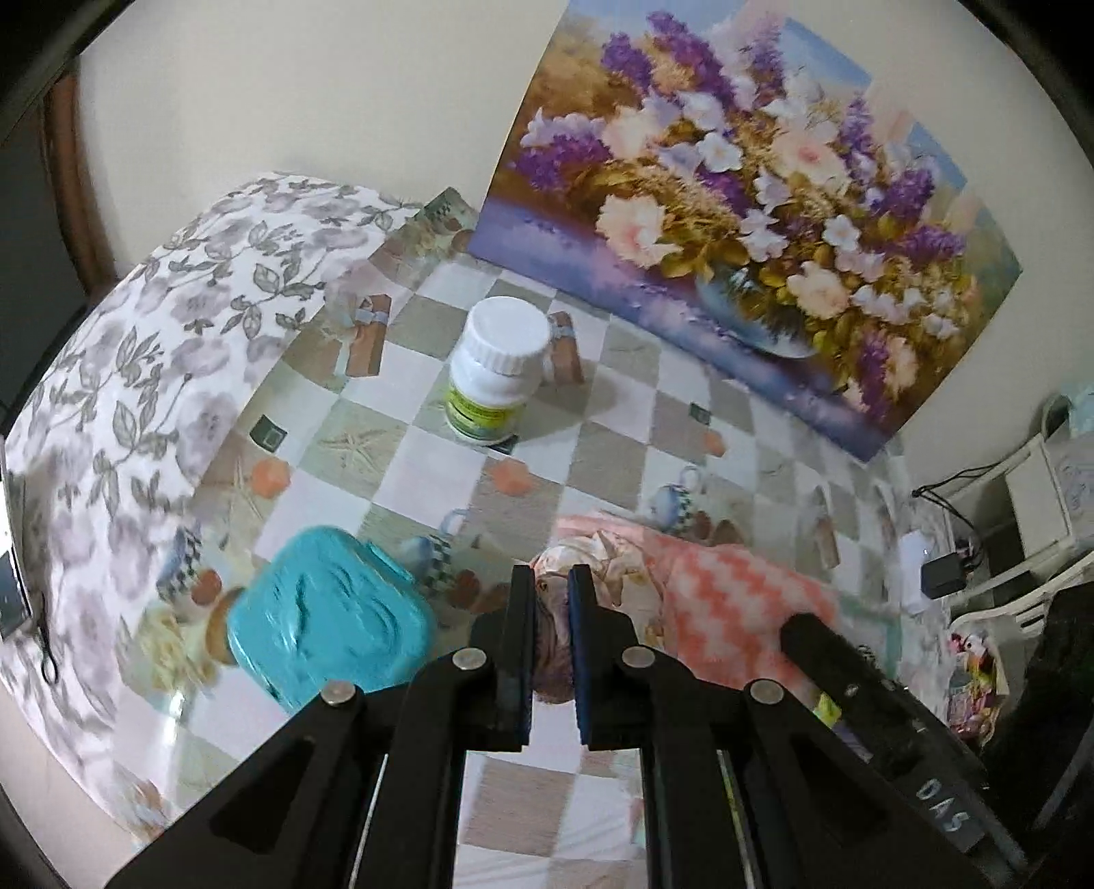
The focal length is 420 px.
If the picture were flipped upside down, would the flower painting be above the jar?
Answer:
no
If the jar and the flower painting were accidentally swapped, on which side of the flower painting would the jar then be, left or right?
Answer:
right
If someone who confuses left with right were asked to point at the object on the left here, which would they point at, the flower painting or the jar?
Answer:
the flower painting
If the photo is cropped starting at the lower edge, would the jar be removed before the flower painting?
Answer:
yes
